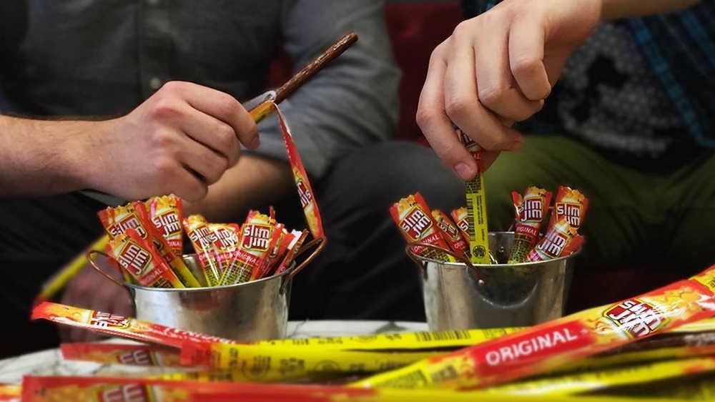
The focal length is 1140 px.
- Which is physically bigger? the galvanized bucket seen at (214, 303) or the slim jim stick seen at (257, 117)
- Larger one: the slim jim stick.
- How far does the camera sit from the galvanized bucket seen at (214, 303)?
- About 65.7 cm from the camera.
